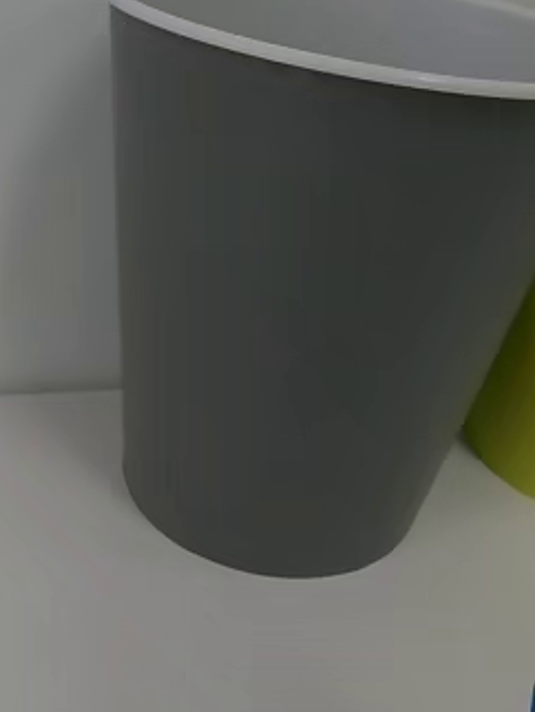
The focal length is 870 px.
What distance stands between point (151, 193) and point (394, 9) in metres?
0.182

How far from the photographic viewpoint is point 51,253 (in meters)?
0.465

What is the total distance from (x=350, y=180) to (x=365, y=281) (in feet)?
0.128

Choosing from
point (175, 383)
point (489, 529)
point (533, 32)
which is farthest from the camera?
point (489, 529)

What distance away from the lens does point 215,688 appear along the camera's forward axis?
33.6cm

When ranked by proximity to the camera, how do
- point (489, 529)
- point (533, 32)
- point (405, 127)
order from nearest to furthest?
point (405, 127)
point (533, 32)
point (489, 529)

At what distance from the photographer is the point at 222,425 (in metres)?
0.361

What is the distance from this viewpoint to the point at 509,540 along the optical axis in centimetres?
45.2

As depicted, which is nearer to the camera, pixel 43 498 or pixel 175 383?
pixel 175 383

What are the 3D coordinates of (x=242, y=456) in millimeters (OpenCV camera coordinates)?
(-11, 43, 365)

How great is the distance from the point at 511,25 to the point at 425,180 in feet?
0.547

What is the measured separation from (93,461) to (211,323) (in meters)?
0.152

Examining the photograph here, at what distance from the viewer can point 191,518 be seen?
1.297 ft

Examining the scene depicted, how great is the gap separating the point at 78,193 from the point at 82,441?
0.426 feet

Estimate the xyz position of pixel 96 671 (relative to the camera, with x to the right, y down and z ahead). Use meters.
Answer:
(-0.069, 0.126, 0.333)

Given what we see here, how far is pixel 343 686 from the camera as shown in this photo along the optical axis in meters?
0.348

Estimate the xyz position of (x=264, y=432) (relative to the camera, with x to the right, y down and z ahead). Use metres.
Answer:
(-0.002, 0.032, 0.355)

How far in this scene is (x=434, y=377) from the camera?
0.352 m

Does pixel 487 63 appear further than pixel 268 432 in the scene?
Yes

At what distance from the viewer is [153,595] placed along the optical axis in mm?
375

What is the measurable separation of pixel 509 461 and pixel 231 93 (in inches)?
11.49

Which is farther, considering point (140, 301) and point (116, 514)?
point (116, 514)

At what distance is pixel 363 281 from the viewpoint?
0.312m
